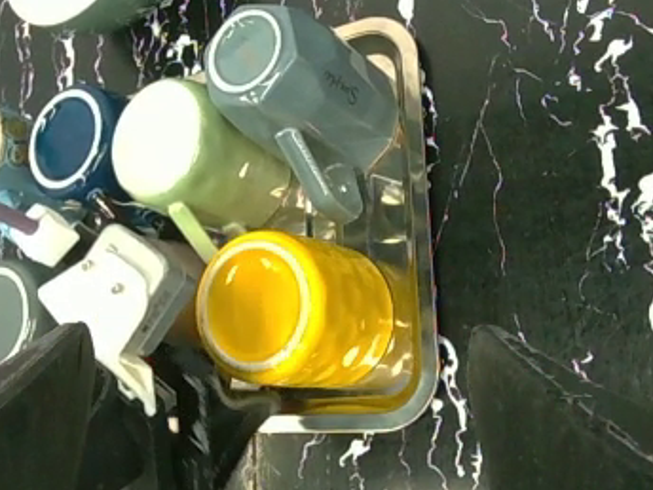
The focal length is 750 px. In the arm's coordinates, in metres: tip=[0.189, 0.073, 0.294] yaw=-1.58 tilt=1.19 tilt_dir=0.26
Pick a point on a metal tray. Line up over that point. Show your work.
Metal tray: pixel (416, 253)
Going straight down, the gripper lands at: (589, 390)
Offset right in the picture: about -0.088 m
Offset up in the picture: about 0.082 m
Picture right, in the arm's axes = (cos(yaw), sin(yaw)) = (cos(-1.58), sin(-1.58)) = (-0.009, -1.000)
Picture up, in the arm's axes = (-sin(yaw), cos(yaw)) = (1.000, -0.009)
Move = offset right * picture right + offset up * picture up = -0.088 * (-0.009, -1.000) + 0.082 * (1.000, -0.009) = (0.083, 0.087) m
Target = tip + move = (0.189, 0.073) + (0.083, 0.087) = (0.272, 0.160) m
Length of the move = sqrt(0.083^2 + 0.087^2) = 0.120 m
Lined up already (within 0.02 m)? 0.120 >= 0.02, so no
